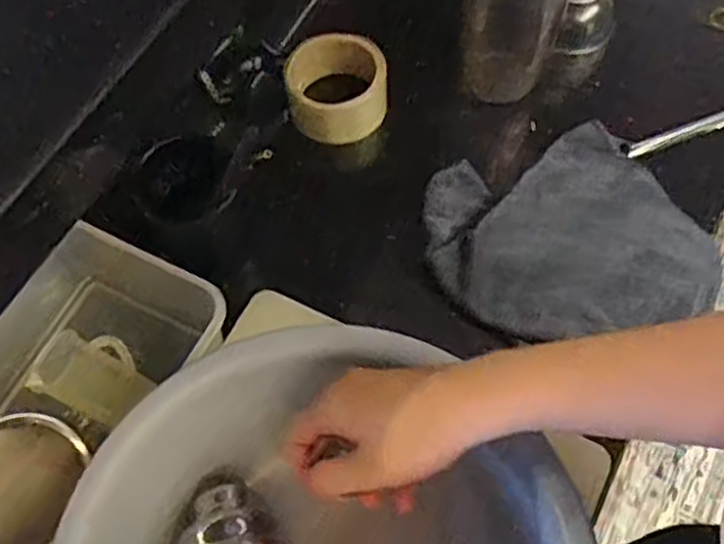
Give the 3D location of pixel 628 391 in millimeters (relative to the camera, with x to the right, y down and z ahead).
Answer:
(141, 63, 406)

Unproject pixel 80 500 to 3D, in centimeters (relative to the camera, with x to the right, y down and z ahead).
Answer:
(-17.5, 14.2, 47.2)

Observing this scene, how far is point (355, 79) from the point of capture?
0.68 m

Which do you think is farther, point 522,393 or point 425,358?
point 425,358

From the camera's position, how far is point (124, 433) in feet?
1.62

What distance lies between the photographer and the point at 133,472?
1.585 ft

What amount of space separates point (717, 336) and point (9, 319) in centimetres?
50.6

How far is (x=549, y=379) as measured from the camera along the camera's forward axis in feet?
1.36

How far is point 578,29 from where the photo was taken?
2.339 feet

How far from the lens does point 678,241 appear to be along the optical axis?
63.6cm

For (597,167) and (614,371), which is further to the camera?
(597,167)

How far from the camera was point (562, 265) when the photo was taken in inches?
24.75

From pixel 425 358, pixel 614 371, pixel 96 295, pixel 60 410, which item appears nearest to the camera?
pixel 614 371

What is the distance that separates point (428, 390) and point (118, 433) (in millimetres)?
211

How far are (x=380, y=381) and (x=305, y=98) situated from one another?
31.8cm

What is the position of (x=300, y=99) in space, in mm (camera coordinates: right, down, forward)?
(-54, -152, 673)

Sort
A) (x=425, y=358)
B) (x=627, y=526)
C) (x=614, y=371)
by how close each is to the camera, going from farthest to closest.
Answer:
(x=627, y=526)
(x=425, y=358)
(x=614, y=371)

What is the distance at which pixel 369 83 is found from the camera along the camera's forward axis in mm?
683

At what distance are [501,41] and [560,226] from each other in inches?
7.85

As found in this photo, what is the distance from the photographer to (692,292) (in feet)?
2.02

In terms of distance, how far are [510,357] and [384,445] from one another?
0.280 feet

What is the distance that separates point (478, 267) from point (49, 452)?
0.36 meters

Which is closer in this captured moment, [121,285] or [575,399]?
[575,399]
